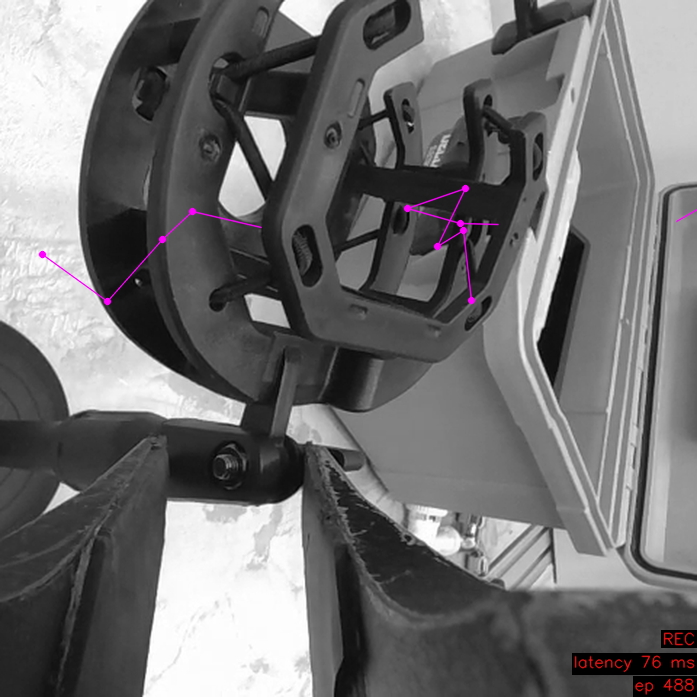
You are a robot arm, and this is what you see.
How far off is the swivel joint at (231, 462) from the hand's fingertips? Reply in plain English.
0.7 centimeters.
